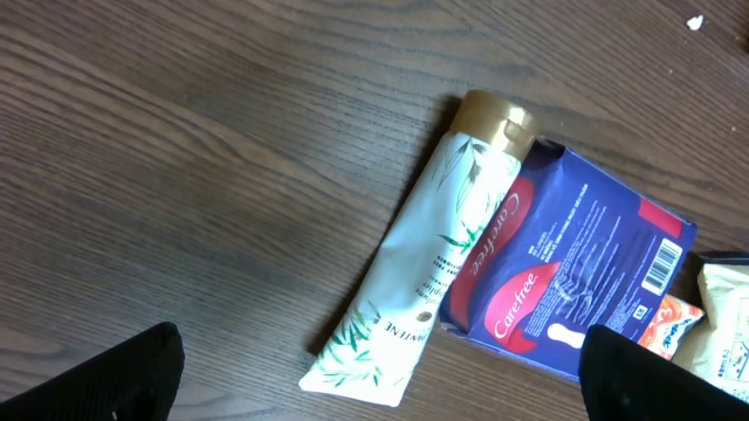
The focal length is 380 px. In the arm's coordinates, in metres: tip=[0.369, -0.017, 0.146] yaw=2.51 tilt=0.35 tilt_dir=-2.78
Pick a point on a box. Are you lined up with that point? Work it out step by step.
Box: pixel (578, 253)
Spot straight below the gripper: (327, 226)
Gap right in the picture ≈ 0.136 m
Gap up in the picture ≈ -0.007 m
Picture right, in the arm's axes = (cos(yaw), sin(yaw)) = (cos(2.51), sin(2.51)) = (-0.807, 0.590)
Picture up, in the arm's axes = (-sin(yaw), cos(yaw)) = (-0.590, -0.807)
Move = gap right * picture right + gap up * picture up = 0.136 * (-0.807, 0.590) + (-0.007) * (-0.590, -0.807) = (-0.106, 0.086) m
New position = tip + move = (0.369, -0.017) + (-0.106, 0.086) = (0.263, 0.069) m
Distance to move = sqrt((-0.106)^2 + 0.086^2) = 0.136 m
Lined up (within 0.02 m)? 0.136 >= 0.02, so no
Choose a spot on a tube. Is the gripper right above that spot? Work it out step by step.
Tube: pixel (368, 358)
Spot straight below the gripper: (327, 226)
Gap right in the picture ≈ 0.022 m
Gap up in the picture ≈ -0.077 m
Picture right, in the arm's axes = (cos(yaw), sin(yaw)) = (cos(2.51), sin(2.51)) = (-0.807, 0.590)
Picture up, in the arm's axes = (-sin(yaw), cos(yaw)) = (-0.590, -0.807)
Move = gap right * picture right + gap up * picture up = 0.022 * (-0.807, 0.590) + (-0.077) * (-0.590, -0.807) = (0.028, 0.075) m
New position = tip + move = (0.369, -0.017) + (0.028, 0.075) = (0.397, 0.058) m
Distance to move = sqrt(0.028^2 + 0.075^2) = 0.080 m
Lined up (within 0.02 m)? 0.080 >= 0.02, so no
